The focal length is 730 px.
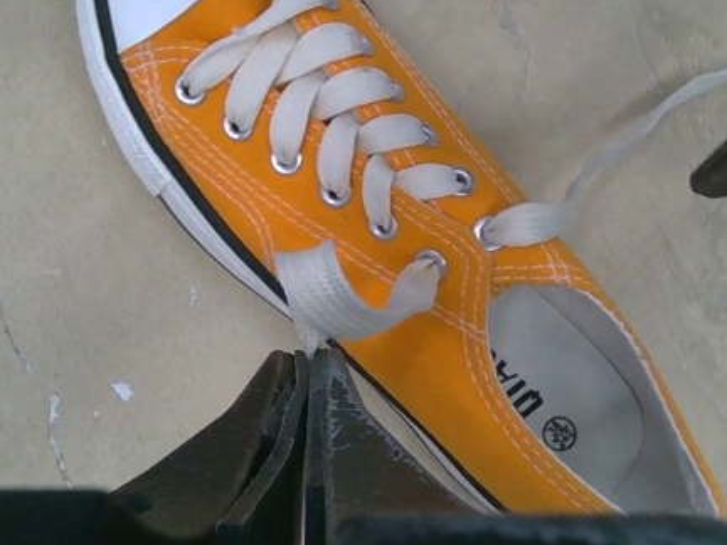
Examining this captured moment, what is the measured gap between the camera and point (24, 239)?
0.751 ft

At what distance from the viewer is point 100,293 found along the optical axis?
0.232 metres

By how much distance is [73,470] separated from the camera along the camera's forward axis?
227 millimetres

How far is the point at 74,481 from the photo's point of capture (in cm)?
22.7

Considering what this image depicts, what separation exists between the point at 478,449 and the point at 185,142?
0.121 m

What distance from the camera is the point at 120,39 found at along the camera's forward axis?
8.02 inches

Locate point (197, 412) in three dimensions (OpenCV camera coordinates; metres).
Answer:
(-0.054, 0.046, 0.236)

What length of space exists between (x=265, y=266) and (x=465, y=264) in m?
0.060

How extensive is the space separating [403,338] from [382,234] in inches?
1.18

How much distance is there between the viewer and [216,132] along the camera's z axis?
206mm

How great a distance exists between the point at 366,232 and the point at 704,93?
0.535ft

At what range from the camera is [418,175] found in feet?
0.629

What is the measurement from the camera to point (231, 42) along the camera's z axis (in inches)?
7.71

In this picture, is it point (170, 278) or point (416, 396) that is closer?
point (416, 396)

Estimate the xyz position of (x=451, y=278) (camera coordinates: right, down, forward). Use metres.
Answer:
(0.024, 0.001, 0.196)

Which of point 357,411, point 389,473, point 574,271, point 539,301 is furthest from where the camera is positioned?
point 539,301

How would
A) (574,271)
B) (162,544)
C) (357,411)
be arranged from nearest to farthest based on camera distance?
(162,544)
(357,411)
(574,271)

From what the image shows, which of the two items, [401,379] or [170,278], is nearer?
[401,379]

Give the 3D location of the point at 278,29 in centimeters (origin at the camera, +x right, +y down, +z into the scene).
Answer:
(-2.4, -6.8, 20.1)

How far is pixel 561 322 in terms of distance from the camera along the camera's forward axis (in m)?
0.236

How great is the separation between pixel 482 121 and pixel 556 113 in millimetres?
29

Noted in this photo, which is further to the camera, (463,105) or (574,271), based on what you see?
(463,105)

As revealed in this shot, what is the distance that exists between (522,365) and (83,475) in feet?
0.474
